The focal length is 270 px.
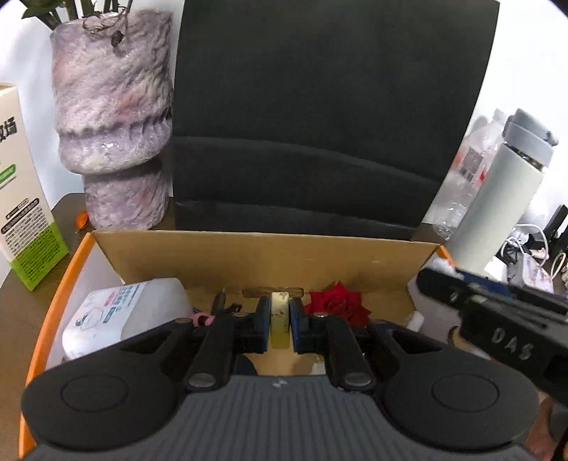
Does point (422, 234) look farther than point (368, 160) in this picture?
Yes

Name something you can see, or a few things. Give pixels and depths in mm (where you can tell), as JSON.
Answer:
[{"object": "packet", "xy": [117, 309], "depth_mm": 132}, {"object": "white-and-green carton", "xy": [21, 199]}, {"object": "cardboard box", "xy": [249, 255], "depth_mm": 215}]

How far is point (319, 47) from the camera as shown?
0.16 metres

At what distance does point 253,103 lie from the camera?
184 mm

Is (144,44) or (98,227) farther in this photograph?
(98,227)

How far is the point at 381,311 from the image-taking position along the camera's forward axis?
0.25 meters

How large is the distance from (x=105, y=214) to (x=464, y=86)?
0.37m

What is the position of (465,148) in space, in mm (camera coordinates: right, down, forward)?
(273, -132, 309)

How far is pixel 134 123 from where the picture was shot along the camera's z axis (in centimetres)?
18.9

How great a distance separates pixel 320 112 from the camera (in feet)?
0.63

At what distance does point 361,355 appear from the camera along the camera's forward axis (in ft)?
0.23

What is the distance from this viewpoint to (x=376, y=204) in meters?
0.25

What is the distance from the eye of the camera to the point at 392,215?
0.831ft

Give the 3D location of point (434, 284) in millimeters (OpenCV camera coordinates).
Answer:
(81, 25, 123)

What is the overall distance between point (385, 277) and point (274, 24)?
0.25 meters

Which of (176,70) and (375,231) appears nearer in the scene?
(176,70)

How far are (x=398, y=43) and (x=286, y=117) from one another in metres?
0.11

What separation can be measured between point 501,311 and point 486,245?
0.734 ft
